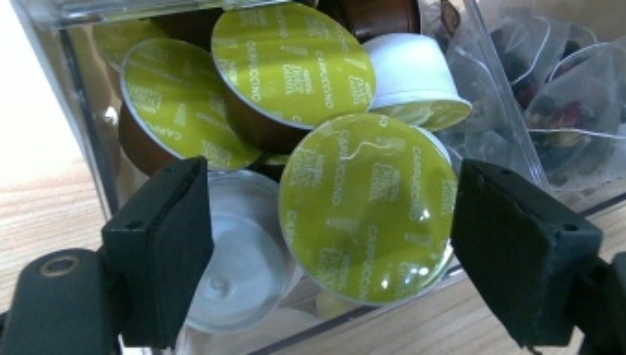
From the camera's point of view, how much farther is the spot at pixel (212, 146) than the green-lidded capsule near (367, 219), in centimeters?
=> 2.3
From the camera's point of view, how much farther is the spot at pixel (54, 209) than the spot at pixel (321, 52), in centimeters?
=> 7.1
Which has the larger distance to the camera, the spot at pixel (584, 171) or the spot at pixel (99, 132)?
=> spot at pixel (584, 171)
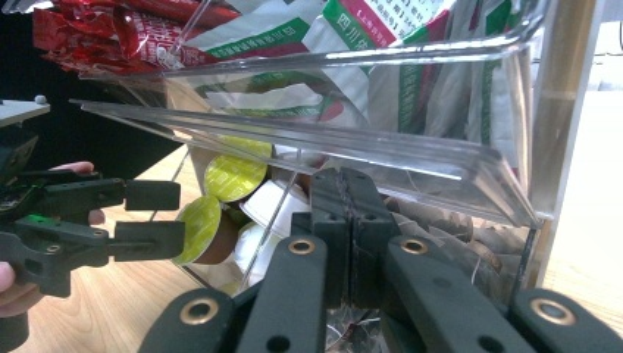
From the camera's point of view, how much farther is the capsules near (234, 177) than the spot at pixel (564, 122), in centimeters?
=> 14.5
From the camera's point of view, how much farther is the spot at pixel (25, 325) than the spot at pixel (16, 214), in centimeters?
=> 3.9
Which has the larger distance to the camera, the spot at pixel (66, 205) or the spot at pixel (617, 166)?
=> spot at pixel (617, 166)
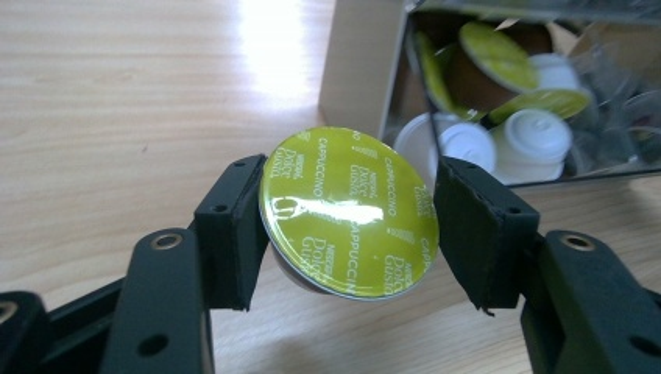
From the camera's point of view, how much farther is the spot at pixel (376, 127) than the green foil-lidded coffee capsule near (348, 212), in centimeters?
=> 11.5
From the camera's point of view, how much farther is the spot at pixel (200, 49) than the spot at pixel (484, 273), in centimeters?
=> 24.8
Which has the larger distance to the camera, the spot at pixel (342, 159) or the spot at pixel (103, 165)?
=> spot at pixel (103, 165)
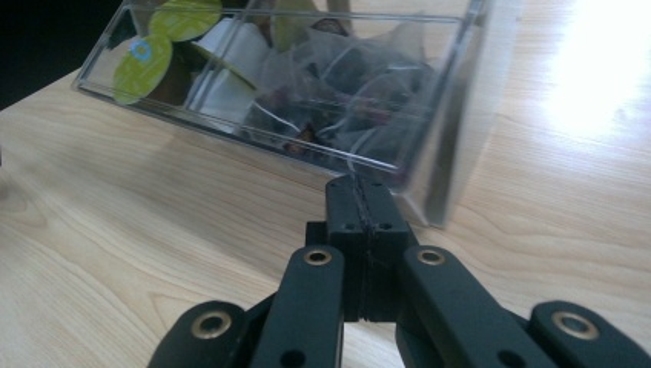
From the camera's point of view, how much farther is the spot at pixel (114, 285) than the spot at pixel (355, 135), in centimeters?
=> 4.4
Which has the larger distance to the camera, the spot at pixel (380, 273) or the spot at pixel (197, 226)?
=> spot at pixel (197, 226)
